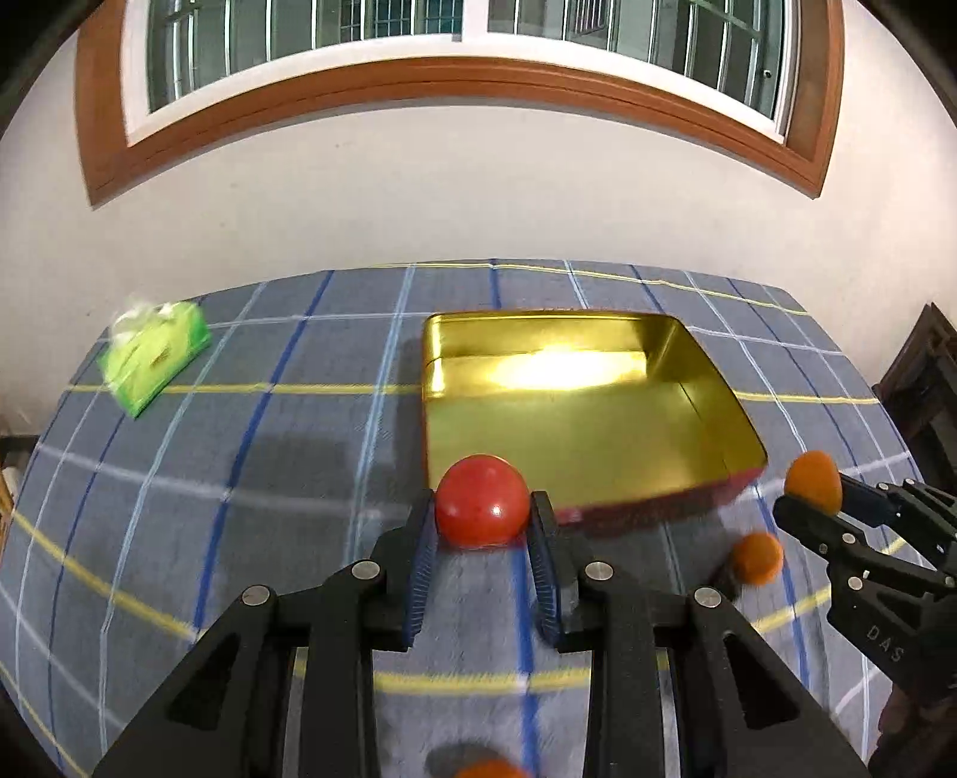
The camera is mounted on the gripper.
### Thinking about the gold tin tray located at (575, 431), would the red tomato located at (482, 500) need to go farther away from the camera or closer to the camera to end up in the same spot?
farther

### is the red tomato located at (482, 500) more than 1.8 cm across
yes

